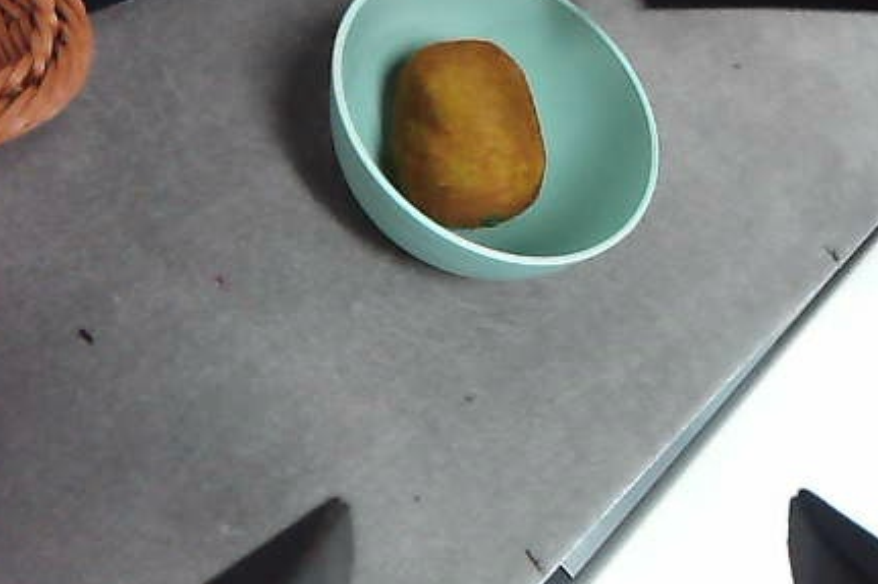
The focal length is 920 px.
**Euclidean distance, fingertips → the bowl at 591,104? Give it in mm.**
263

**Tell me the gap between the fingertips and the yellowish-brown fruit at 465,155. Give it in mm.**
210

